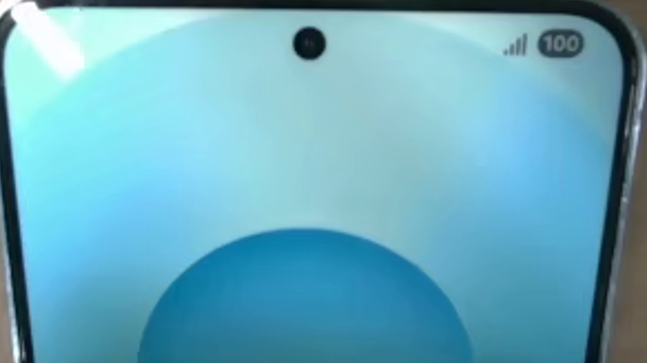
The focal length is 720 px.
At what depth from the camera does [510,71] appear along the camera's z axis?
0.076 m

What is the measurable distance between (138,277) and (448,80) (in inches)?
1.62

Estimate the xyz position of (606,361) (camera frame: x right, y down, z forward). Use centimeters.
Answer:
(3.8, 2.4, 9.6)

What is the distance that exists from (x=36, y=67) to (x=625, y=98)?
6.3cm

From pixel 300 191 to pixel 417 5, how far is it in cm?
2.4

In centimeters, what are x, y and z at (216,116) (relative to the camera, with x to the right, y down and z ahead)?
(-1.2, -0.7, 7.7)

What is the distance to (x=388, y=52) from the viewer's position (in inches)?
2.98

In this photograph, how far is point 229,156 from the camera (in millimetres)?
79

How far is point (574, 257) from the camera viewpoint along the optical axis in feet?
0.269

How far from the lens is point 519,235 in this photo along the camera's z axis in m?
0.081

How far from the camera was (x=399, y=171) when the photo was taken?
79mm

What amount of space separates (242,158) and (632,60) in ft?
0.142

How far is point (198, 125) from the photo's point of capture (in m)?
0.078

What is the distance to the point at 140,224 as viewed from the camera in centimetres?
8.1

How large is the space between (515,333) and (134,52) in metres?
0.053

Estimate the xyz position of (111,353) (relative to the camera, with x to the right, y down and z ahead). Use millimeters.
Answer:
(-25, 20, 85)

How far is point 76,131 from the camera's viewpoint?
0.256 feet
